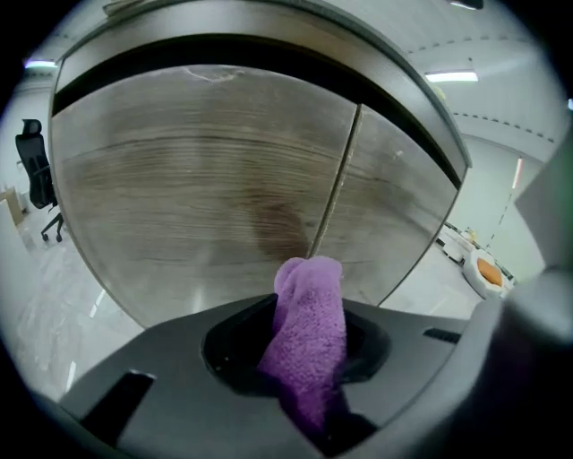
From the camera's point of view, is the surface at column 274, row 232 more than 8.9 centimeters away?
yes
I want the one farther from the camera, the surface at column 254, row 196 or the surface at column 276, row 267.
the surface at column 276, row 267
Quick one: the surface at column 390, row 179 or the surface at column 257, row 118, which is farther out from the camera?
the surface at column 390, row 179
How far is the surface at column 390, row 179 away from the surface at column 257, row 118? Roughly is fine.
16 centimeters
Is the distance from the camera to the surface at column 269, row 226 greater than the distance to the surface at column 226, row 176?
yes
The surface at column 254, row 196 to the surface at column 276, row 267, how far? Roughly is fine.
10 centimeters
